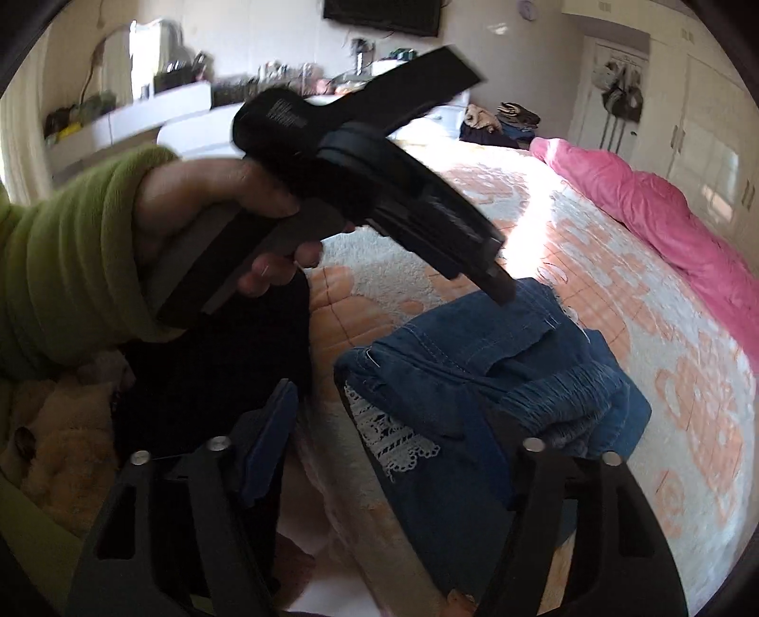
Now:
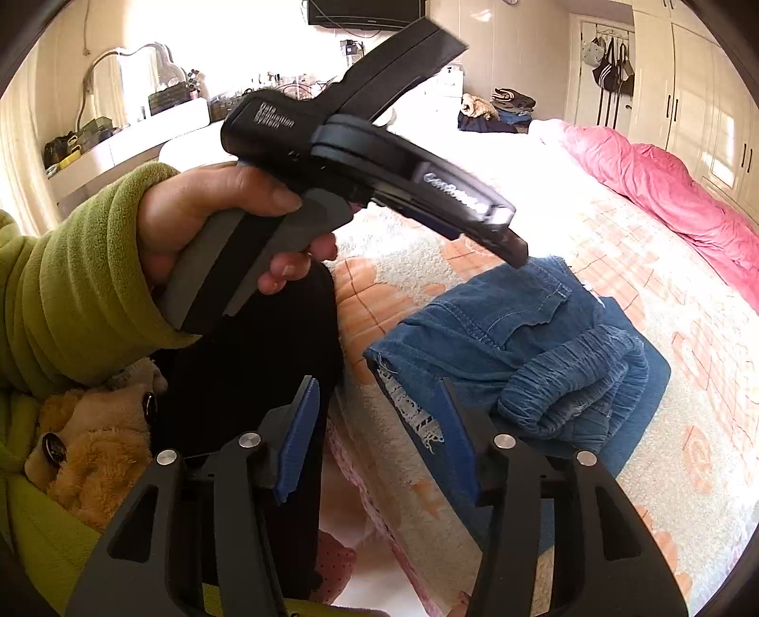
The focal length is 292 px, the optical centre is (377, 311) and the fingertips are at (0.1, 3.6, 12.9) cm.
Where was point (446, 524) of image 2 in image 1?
[400, 552]
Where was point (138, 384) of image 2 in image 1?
[106, 382]
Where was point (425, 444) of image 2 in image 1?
[385, 472]
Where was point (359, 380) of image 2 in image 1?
[325, 395]
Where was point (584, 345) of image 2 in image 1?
[574, 379]
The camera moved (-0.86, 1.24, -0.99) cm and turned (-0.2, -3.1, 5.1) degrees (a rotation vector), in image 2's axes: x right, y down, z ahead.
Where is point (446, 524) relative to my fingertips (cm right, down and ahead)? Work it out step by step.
Same point in image 1: (400, 552)
Lens distortion: too large to triangulate
Estimated depth ≈ 13.2 cm
Right of the camera ≈ 4.0 cm
Down from the camera ≈ 12.3 cm
From the fingertips = (right, down, depth) - fingertips = (4.0, 12.3, 13.2) - (0.1, 3.6, 12.9) = (3.9, 8.7, 0.3) cm
Is that point where the fingertips would close? no
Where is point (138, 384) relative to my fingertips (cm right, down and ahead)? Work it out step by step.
Same point in image 1: (106, 382)
Lens distortion: too large to triangulate
Estimated depth ≈ 16.3 cm
Right of the camera ≈ -18.4 cm
Down from the camera ≈ 5.6 cm
From the fingertips = (right, down, depth) - fingertips = (-18.4, 5.6, 16.3) - (0.1, 3.6, 12.9) = (-18.5, 2.0, 3.4) cm
Is that point where the fingertips would close? no
